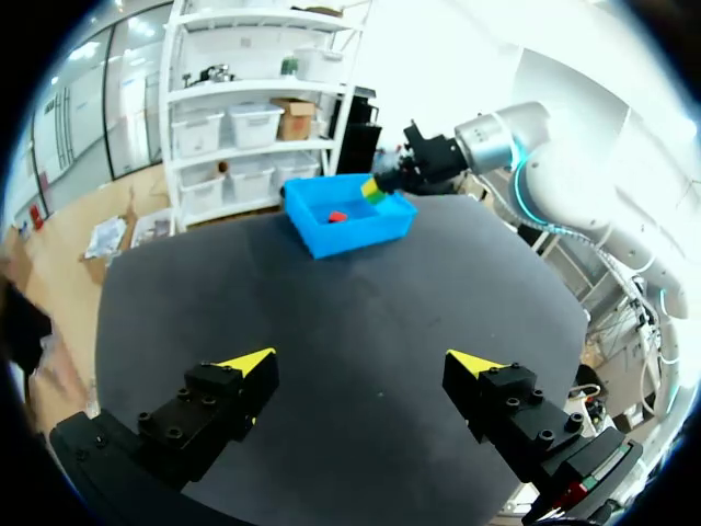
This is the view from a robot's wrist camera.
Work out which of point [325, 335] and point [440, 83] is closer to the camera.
point [325, 335]

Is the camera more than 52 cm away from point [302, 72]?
Yes

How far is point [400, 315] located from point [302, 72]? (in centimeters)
147.1

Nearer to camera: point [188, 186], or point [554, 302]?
point [554, 302]

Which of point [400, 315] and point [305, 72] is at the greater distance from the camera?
point [305, 72]

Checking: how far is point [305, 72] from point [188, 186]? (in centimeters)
98.3

